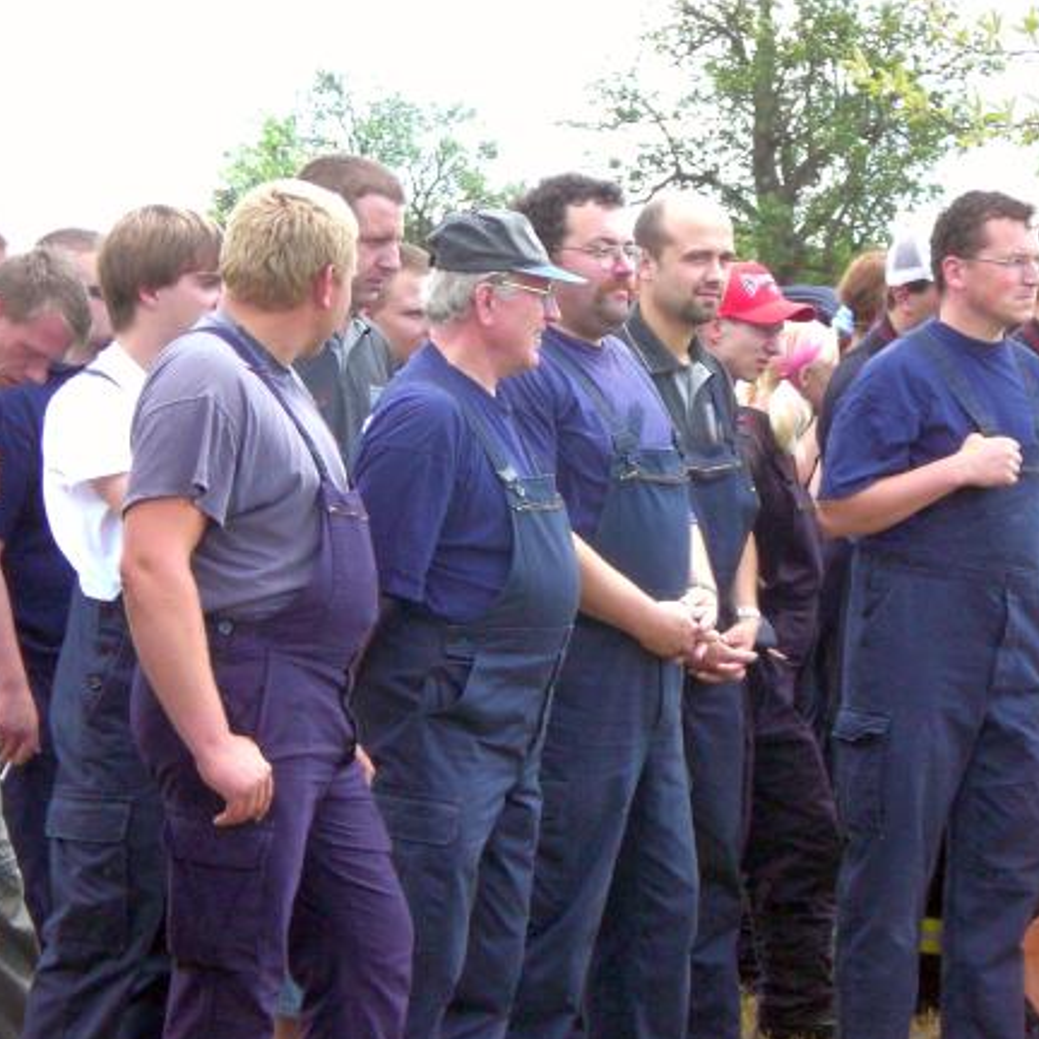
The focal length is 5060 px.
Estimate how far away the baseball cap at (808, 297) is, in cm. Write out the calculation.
Opposite edges: (781, 285), (834, 318)
Physical span ≈ 15.3 cm
Span in pixels = √((834 - 781)² + (318 - 285)²) = 62 px
Distance from the camera = focal length · physical span / span in pixels = 5060 · 15.3 / 62 = 1248.7 cm
